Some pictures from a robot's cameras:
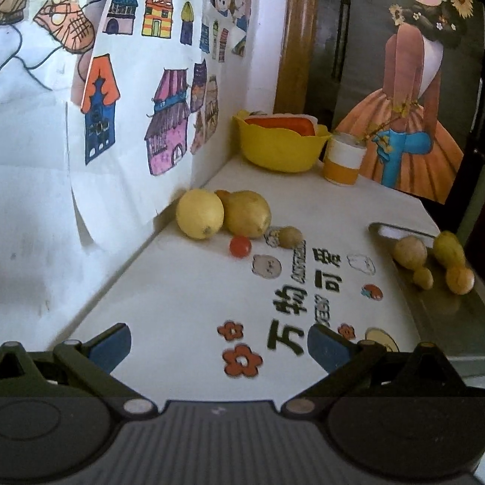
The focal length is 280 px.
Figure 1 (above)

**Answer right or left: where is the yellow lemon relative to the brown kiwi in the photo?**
left

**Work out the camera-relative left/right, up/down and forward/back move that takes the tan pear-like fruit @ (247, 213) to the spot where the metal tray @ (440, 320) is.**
right: 232 mm, down: 125 mm and back: 64 mm

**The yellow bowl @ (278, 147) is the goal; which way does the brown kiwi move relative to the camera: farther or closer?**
farther

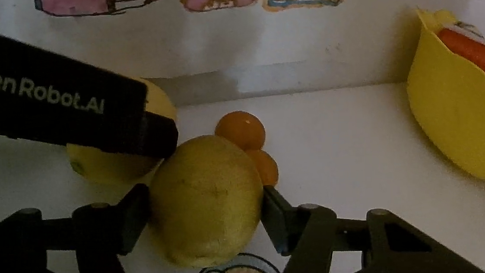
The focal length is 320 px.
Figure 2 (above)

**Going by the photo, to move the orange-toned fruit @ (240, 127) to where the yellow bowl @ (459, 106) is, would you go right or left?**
right

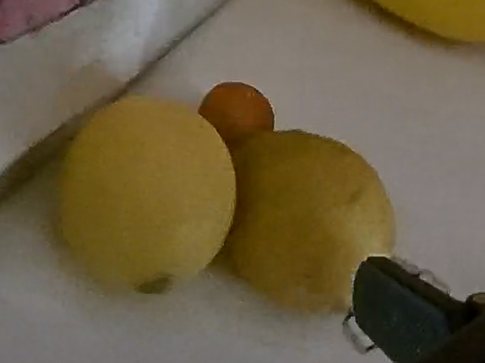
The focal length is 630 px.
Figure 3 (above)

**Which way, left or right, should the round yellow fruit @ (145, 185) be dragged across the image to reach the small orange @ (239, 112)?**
right

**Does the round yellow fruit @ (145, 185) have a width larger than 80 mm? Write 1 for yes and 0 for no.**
0

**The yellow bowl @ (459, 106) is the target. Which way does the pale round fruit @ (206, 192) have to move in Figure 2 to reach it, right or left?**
right

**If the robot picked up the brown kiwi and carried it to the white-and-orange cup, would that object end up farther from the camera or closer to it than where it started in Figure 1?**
farther

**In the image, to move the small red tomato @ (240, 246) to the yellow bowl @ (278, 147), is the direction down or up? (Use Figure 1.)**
up

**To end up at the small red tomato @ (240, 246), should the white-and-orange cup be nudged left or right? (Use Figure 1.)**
left

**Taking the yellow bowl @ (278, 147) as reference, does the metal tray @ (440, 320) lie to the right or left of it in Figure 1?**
right

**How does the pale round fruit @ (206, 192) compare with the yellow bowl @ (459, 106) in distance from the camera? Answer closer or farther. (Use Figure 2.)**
closer

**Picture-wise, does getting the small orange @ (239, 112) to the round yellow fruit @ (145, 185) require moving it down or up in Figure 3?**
down

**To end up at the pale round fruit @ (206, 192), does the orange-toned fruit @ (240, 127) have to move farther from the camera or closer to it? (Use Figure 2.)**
closer

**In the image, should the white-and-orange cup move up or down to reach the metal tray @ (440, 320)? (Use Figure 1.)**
down

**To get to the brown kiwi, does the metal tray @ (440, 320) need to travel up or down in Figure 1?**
up

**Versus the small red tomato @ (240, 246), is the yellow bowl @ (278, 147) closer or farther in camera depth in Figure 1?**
farther

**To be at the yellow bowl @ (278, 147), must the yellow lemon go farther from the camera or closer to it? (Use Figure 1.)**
farther

